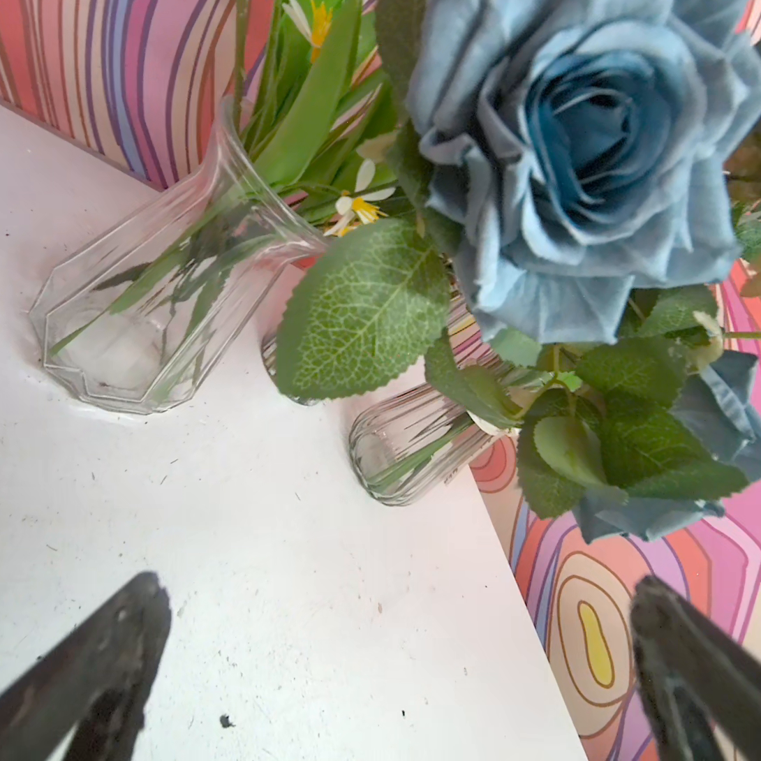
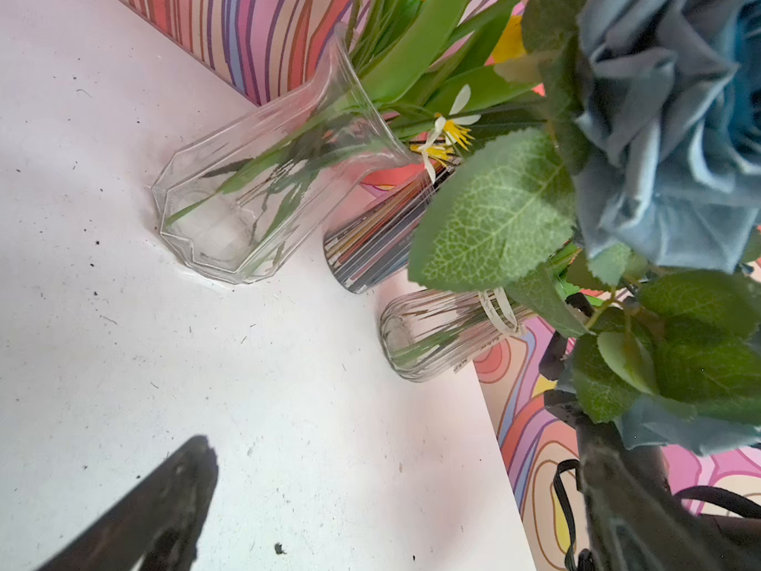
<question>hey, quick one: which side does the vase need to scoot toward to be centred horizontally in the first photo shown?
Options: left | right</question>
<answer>right</answer>
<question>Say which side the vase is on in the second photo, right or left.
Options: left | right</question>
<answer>left</answer>
